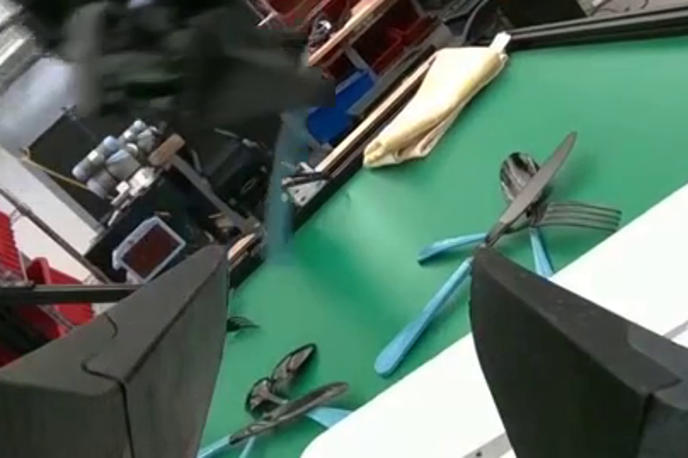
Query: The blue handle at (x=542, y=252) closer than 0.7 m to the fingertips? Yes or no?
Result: yes
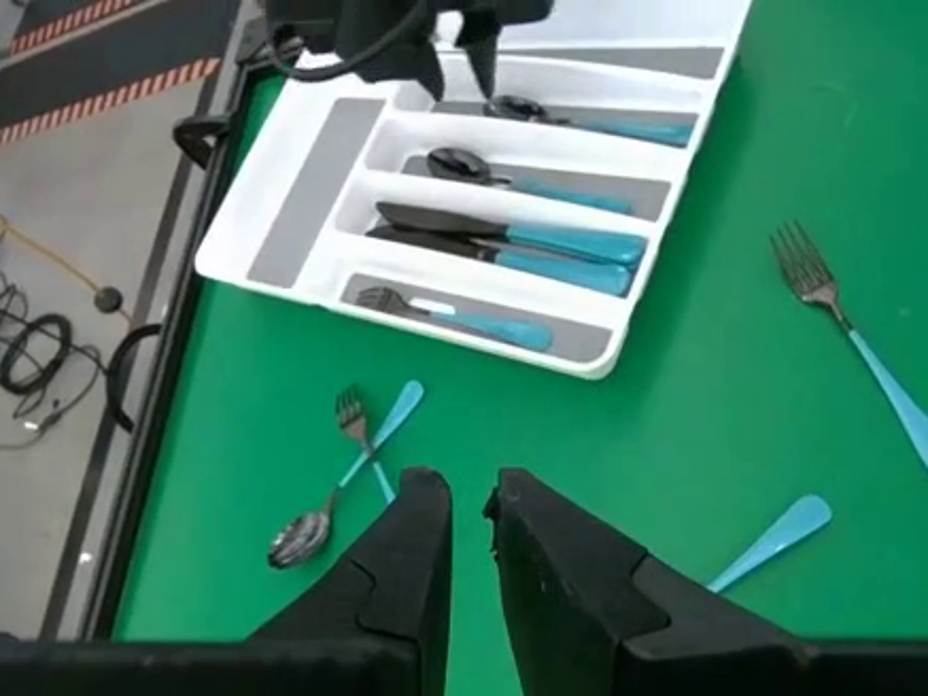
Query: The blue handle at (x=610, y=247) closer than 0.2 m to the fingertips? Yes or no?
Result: no
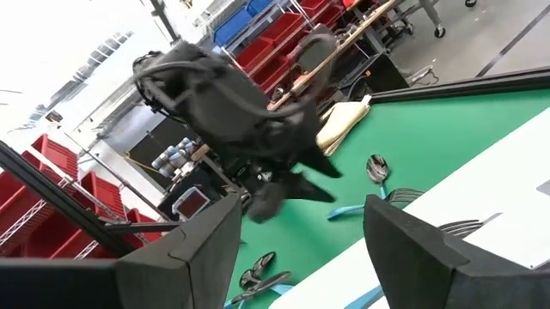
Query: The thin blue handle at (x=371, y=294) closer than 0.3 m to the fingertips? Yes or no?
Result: yes
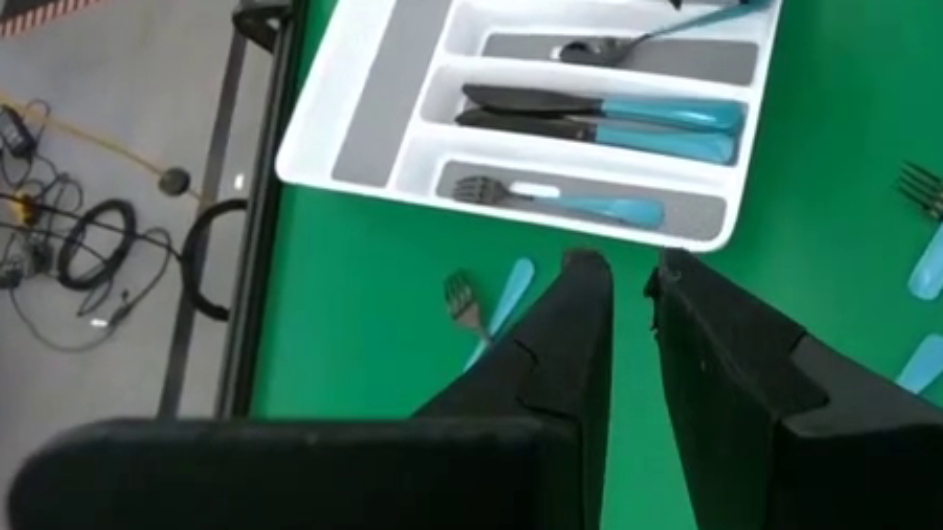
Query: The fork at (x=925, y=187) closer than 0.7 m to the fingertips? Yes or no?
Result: yes
